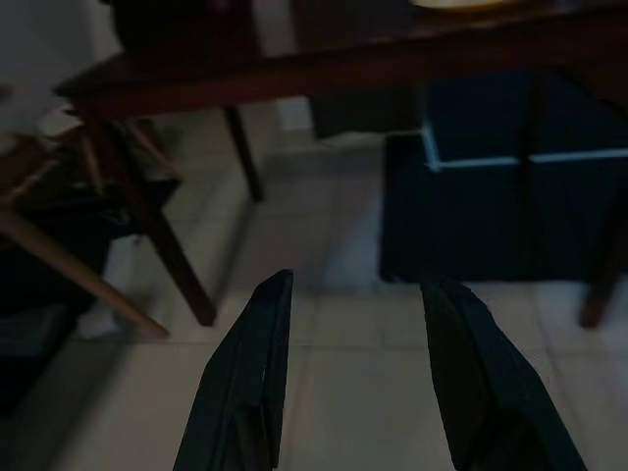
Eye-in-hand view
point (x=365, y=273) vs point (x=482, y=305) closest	Point (x=482, y=305).
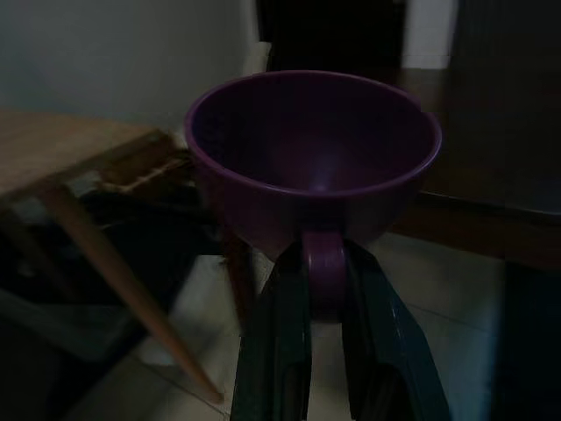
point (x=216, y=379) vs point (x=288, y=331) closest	Point (x=288, y=331).
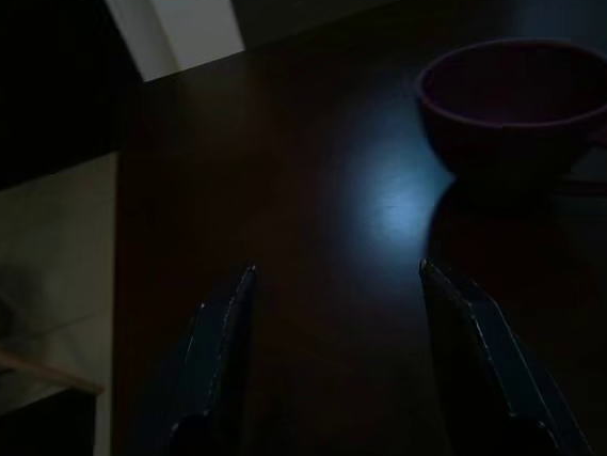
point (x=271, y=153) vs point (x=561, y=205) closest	Point (x=561, y=205).
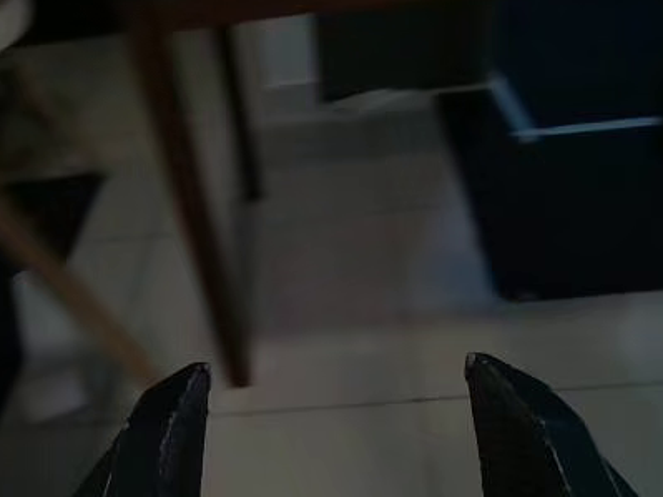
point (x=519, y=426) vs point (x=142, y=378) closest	Point (x=519, y=426).
